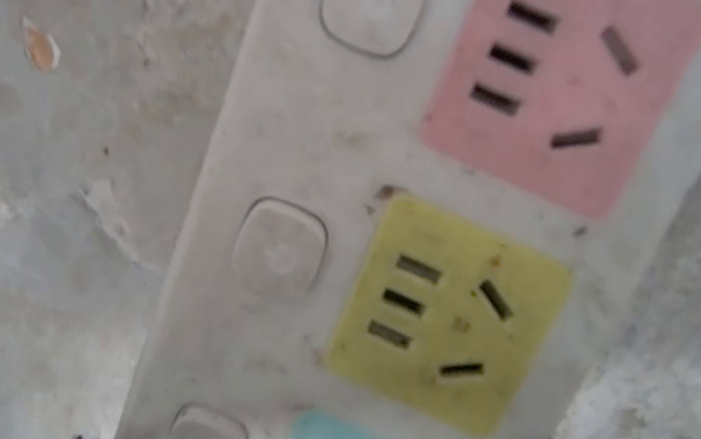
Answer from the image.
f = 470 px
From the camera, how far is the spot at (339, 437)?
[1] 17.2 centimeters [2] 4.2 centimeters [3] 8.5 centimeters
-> 3
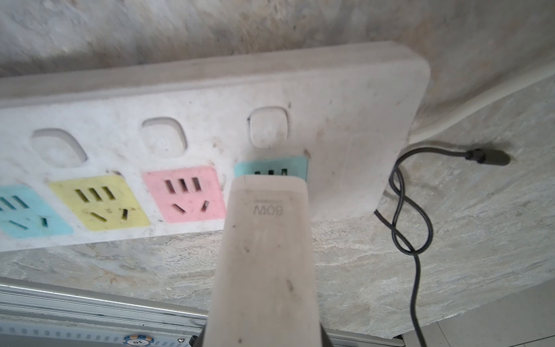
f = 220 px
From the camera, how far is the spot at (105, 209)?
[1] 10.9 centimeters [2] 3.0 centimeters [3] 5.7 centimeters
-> 1
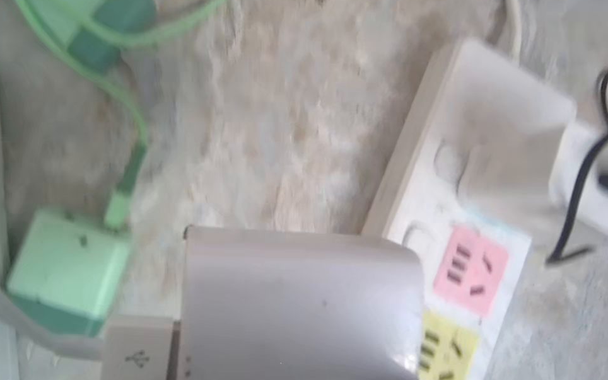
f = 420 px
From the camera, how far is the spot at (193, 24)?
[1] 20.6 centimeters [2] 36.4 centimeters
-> 1
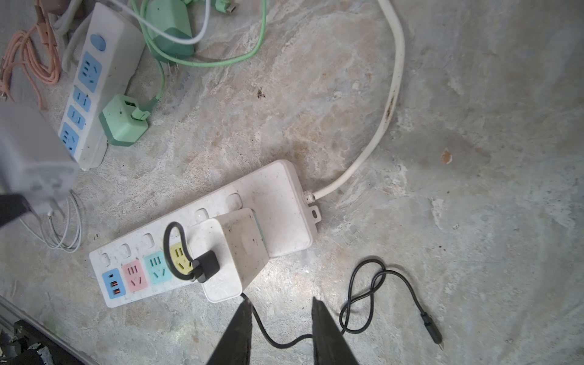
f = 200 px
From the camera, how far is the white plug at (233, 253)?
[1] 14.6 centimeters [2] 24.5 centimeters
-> 1
